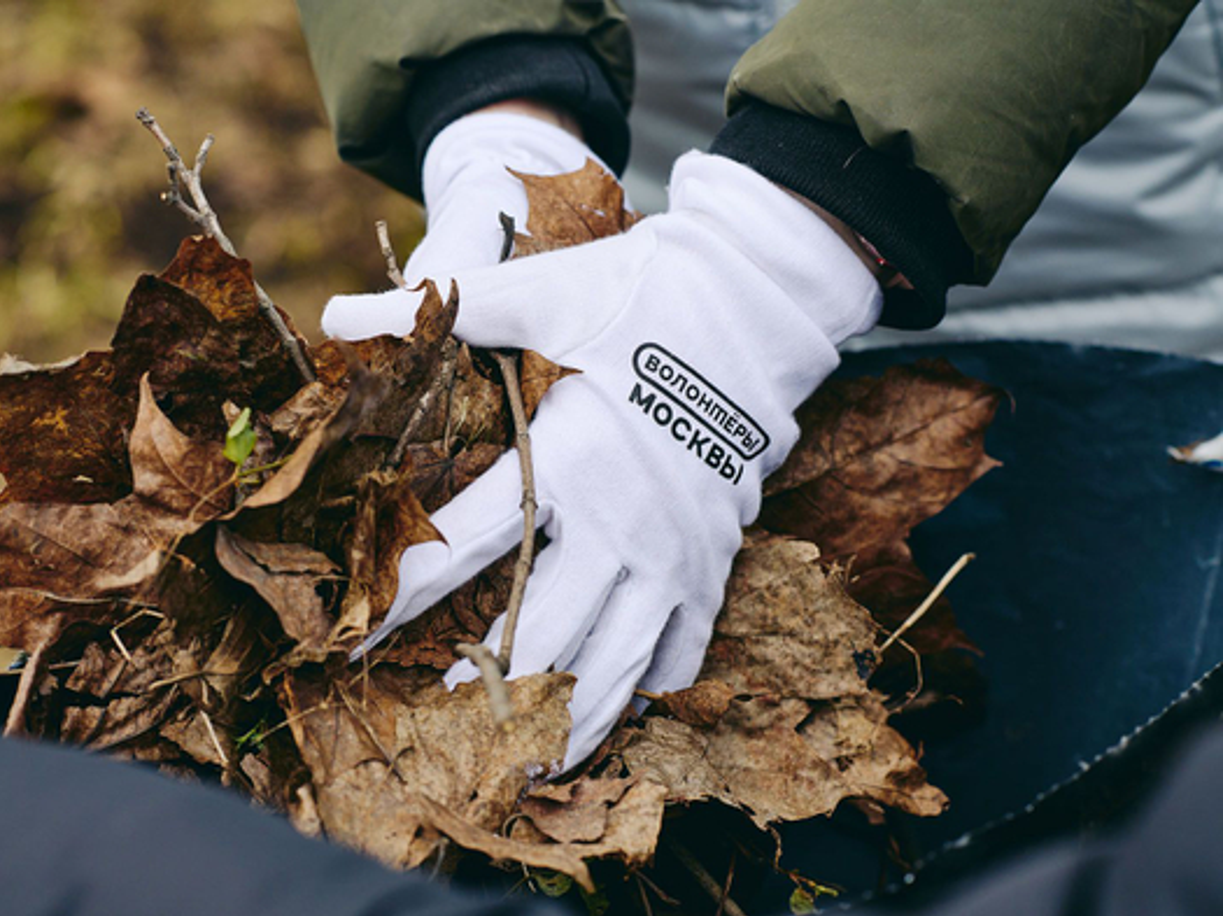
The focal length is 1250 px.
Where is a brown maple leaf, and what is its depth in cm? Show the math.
Location: (786, 702)
Edge pixels: (779, 539), (790, 819)
Size in pixels = √((790 − 779)² + (819 − 539)²) = 280 px
Physical size ≈ 9.3 cm
Distance = focal length × physical size / size in pixels = 1250 × 9.3 / 280 = 41.5 cm
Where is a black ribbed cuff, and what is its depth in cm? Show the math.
Location: (860, 201)
Edge pixels: (746, 106), (967, 280)
Size in pixels = √((967 − 746)² + (280 − 106)²) = 281 px
Physical size ≈ 10.4 cm
Distance = focal length × physical size / size in pixels = 1250 × 10.4 / 281 = 46.3 cm
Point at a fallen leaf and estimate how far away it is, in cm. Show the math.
Location: (879, 458)
Edge pixels: (765, 527), (993, 388)
Size in pixels = √((993 − 765)² + (527 − 388)²) = 267 px
Physical size ≈ 10.3 cm
Distance = focal length × physical size / size in pixels = 1250 × 10.3 / 267 = 48.2 cm
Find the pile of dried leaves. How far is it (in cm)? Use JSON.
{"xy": [301, 544], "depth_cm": 37.2}
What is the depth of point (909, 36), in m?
0.438
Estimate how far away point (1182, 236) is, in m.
0.506
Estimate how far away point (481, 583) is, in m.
0.411
